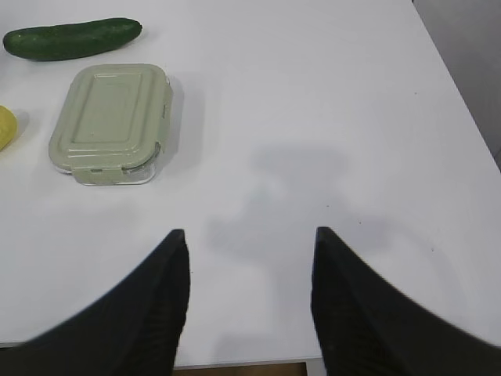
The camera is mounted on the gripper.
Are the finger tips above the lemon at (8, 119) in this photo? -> no
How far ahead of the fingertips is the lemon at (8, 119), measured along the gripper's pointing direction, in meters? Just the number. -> 0.314
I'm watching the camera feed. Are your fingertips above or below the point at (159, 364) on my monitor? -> above
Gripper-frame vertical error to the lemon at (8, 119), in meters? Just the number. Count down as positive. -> 0.047
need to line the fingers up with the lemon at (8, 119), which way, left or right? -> left
